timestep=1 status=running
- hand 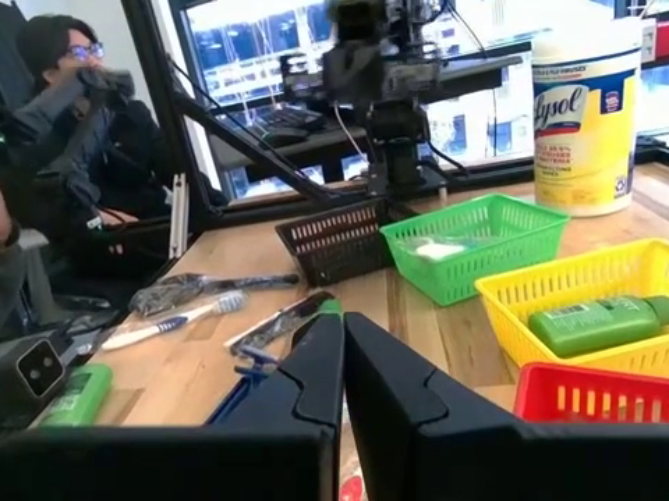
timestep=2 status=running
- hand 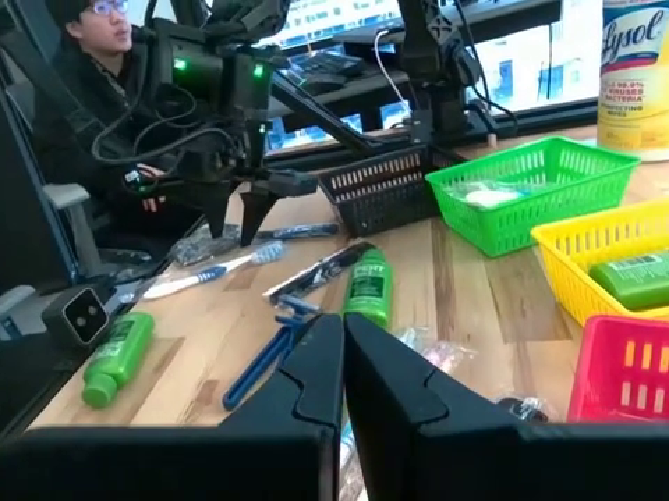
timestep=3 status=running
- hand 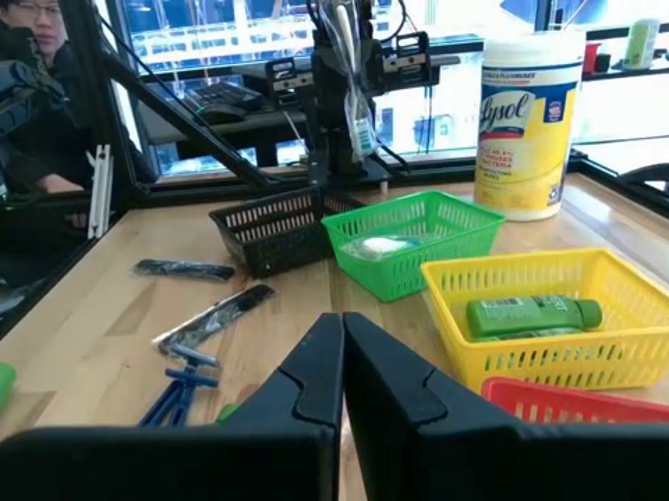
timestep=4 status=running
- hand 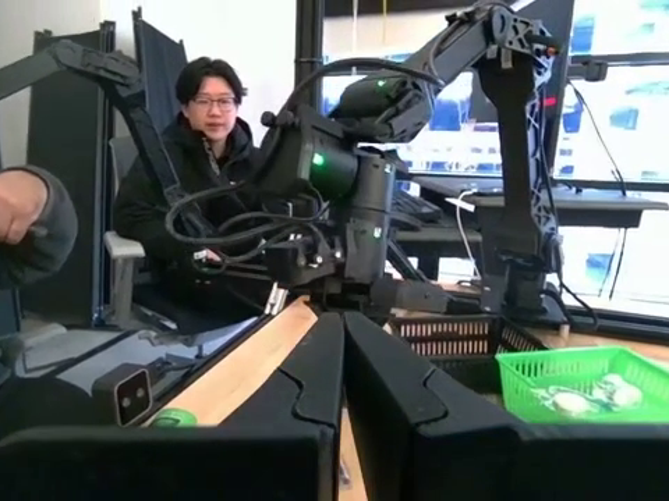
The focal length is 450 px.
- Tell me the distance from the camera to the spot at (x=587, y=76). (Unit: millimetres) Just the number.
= 1312
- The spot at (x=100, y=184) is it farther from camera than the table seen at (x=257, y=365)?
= yes
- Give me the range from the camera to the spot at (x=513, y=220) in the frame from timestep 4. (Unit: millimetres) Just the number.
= 656
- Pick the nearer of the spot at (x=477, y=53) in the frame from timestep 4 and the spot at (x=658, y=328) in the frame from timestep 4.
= spot at (x=477, y=53) in the frame from timestep 4
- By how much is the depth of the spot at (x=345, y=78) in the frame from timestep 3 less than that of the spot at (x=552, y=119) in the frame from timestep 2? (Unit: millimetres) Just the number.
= 229
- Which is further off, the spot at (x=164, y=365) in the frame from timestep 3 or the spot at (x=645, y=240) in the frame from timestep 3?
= spot at (x=645, y=240) in the frame from timestep 3
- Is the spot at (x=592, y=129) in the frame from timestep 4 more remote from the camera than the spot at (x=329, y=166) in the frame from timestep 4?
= yes
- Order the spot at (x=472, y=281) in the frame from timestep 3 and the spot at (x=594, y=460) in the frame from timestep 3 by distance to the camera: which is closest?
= spot at (x=594, y=460) in the frame from timestep 3
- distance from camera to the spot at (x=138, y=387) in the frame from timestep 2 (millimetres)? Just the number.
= 356
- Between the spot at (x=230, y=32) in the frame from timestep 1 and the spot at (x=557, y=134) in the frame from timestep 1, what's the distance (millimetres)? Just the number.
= 3309
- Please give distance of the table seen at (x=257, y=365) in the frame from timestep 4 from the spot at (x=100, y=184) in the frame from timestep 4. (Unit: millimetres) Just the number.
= 2223
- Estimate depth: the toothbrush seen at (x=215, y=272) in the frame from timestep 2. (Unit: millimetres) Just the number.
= 497
